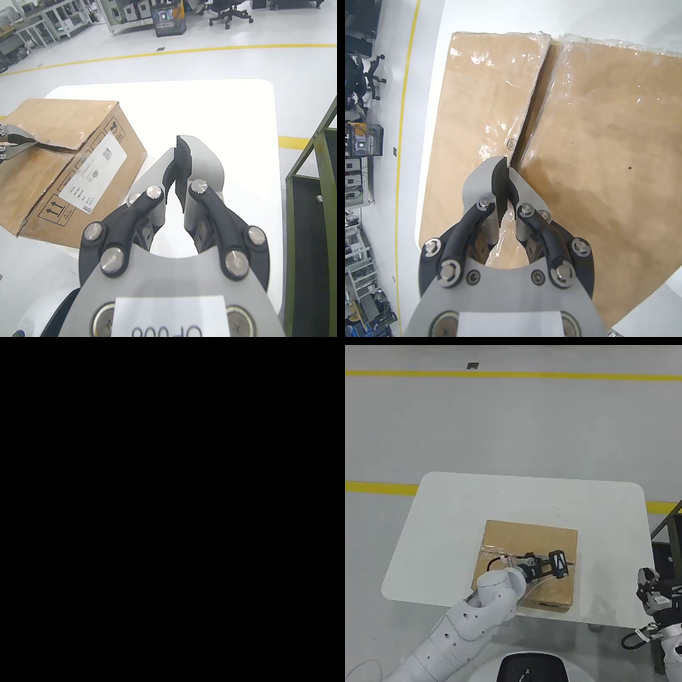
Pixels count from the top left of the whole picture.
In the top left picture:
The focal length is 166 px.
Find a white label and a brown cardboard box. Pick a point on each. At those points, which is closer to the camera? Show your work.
White label: at (93, 171), depth ≈ 28.0 cm
Brown cardboard box: at (42, 183), depth ≈ 22.2 cm
Comparison: 22.2 < 28.0
Closer: brown cardboard box
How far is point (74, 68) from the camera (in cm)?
255.2
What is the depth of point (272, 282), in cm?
22.8
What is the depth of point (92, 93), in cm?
67.8
